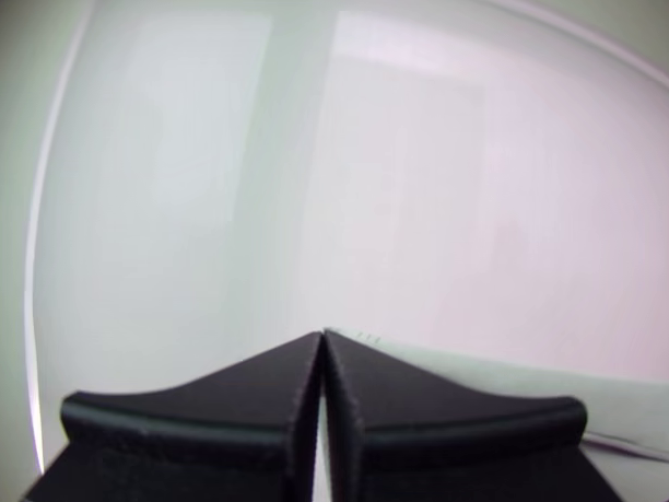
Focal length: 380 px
Checking: how far is the spot at (318, 83) from my camera right now, in cm?

66.7

Find the depth of the spot at (358, 199). Use cm.

67.1

What's the range from the camera to the spot at (594, 342), in cm?

67.6

Could you work out the distance between the spot at (318, 83) and the spot at (358, 199), in cm?

23.6

the depth at the spot at (335, 221), in cm?

67.1

Please give distance of the spot at (594, 342) from the spot at (620, 164). Use cm.

40.8

Need depth of the spot at (270, 207) from the camera. Use cm.

67.0

